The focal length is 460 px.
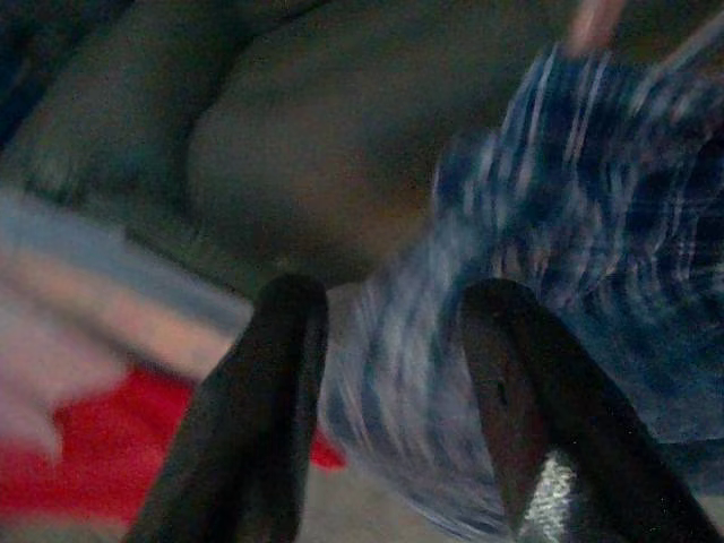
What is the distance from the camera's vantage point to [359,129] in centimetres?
59.6

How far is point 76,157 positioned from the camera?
65.4 cm

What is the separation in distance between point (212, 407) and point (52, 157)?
30.44 inches

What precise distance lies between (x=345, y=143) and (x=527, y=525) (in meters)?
0.581

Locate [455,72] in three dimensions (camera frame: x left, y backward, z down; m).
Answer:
(-0.111, -0.546, -0.237)

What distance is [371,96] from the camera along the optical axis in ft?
1.927

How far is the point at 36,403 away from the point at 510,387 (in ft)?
1.362

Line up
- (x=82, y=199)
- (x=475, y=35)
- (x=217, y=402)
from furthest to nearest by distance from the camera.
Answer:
(x=82, y=199), (x=475, y=35), (x=217, y=402)

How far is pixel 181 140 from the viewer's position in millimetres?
718

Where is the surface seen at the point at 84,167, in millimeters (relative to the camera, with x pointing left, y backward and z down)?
(397, -652, -147)

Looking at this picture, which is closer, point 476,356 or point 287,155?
point 476,356

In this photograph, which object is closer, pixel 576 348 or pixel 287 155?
pixel 576 348

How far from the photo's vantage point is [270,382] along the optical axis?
62 millimetres

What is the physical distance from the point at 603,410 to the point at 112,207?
777 mm

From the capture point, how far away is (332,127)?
609mm

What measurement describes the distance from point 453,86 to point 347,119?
0.140m

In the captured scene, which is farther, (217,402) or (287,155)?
(287,155)

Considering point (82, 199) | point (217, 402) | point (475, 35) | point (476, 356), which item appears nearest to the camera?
point (217, 402)

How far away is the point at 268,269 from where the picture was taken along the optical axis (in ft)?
2.765

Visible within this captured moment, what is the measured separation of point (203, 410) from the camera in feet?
0.197

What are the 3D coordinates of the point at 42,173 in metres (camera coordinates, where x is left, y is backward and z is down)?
(0.479, -0.683, -0.146)

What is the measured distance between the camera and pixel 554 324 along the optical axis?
0.078 m

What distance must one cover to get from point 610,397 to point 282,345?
47 millimetres
